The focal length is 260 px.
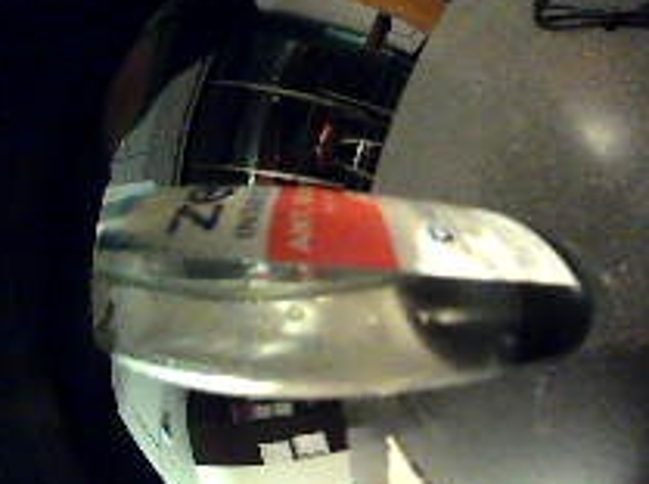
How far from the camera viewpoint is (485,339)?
0.069m

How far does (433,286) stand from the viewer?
75 millimetres

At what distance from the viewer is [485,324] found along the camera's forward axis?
7.0 cm

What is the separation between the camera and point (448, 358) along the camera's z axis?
2.77 inches

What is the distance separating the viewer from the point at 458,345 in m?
0.070
